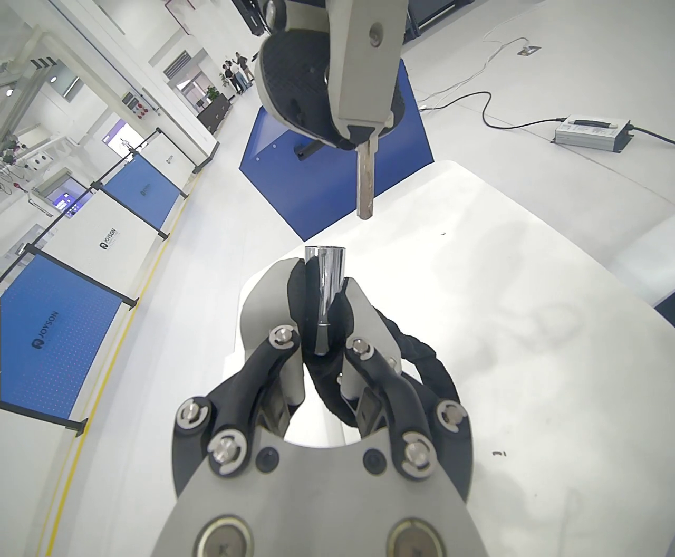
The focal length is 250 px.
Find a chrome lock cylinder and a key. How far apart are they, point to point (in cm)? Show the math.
Chrome lock cylinder: pixel (325, 275), depth ≈ 11.2 cm
Key: pixel (365, 179), depth ≈ 10.5 cm
Difference in the image plane ≈ 4.3 cm
Depth difference = 11.2 − 10.5 = 0.7 cm
Total distance = √(difference in the image plane² + depth difference²) = √(4.3² + 0.7²) = 4.4 cm
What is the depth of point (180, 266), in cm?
298.1
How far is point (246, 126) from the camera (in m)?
5.516
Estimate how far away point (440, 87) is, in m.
2.057
